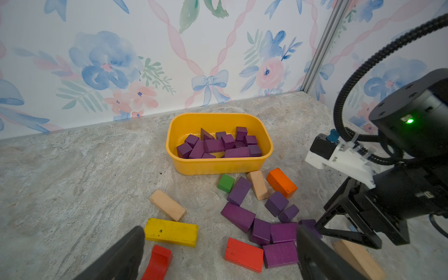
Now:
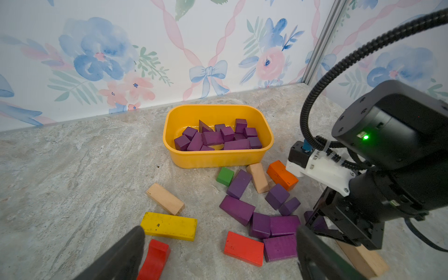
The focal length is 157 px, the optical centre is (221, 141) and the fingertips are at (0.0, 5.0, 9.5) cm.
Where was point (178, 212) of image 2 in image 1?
[180, 219]
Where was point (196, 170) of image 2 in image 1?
[197, 177]
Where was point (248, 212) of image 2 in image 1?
[248, 219]
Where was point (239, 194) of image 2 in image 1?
[240, 201]
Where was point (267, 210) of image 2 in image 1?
[267, 217]
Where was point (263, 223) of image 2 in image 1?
[263, 230]
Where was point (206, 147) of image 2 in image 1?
[207, 155]
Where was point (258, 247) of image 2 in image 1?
[258, 254]
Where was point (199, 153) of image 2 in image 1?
[201, 161]
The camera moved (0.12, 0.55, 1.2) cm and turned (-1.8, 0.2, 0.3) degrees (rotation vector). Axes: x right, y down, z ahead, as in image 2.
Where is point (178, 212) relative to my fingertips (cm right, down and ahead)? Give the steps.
Match in image 1: (180, 219)
Lens distortion: small
Without the rotation = (180, 219) rotated by (1.8, -0.2, -0.3) degrees = (180, 213)
Shift in x = 180 − 178 = 2 px, too small to triangulate
Estimated depth ≈ 28.1 cm
Right of the camera ≈ -7.6 cm
Down from the camera ≈ 11.9 cm
From the fingertips = (right, down, depth) − fingertips = (-7.6, 11.9, 28.1) − (0.0, 5.0, 9.5) = (-7.6, 6.9, 18.6) cm
Between the fingers? no
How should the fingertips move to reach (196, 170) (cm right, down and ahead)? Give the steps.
Match in image 1: (197, 177)
Lens distortion: small
Without the rotation = (197, 177) rotated by (1.8, -0.2, -0.3) degrees = (197, 172)
Shift in y = 172 − 170 = 2 px, too small to triangulate
Estimated depth ≈ 35.5 cm
Right of the camera ≈ -5.6 cm
Down from the camera ≈ 6.1 cm
From the fingertips = (right, down, depth) − fingertips = (-5.6, 6.1, 35.5) − (0.0, 5.0, 9.5) = (-5.6, 1.1, 26.0) cm
Between the fingers? no
